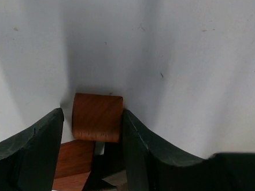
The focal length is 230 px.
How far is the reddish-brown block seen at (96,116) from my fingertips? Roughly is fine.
The gap is 2 cm.
